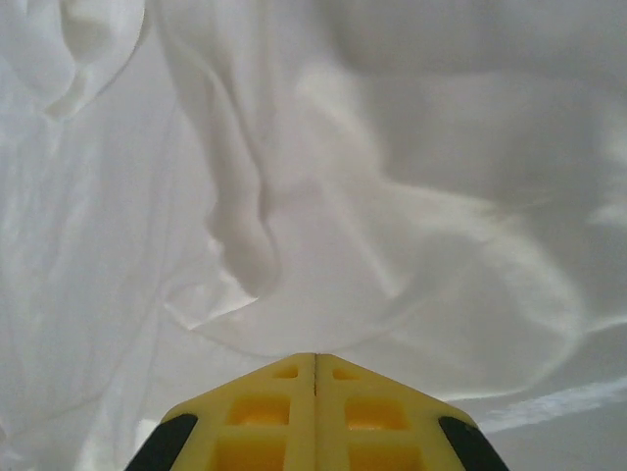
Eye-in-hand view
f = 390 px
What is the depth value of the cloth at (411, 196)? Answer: It's roughly 15.2 centimetres from the lens.
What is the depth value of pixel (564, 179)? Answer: It's roughly 12.6 centimetres from the lens.
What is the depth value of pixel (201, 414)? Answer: It's roughly 6.4 centimetres from the lens.
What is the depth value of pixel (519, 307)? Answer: It's roughly 14.1 centimetres from the lens.
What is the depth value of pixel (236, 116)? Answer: It's roughly 18.6 centimetres from the lens.
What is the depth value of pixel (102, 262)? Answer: It's roughly 27.1 centimetres from the lens.
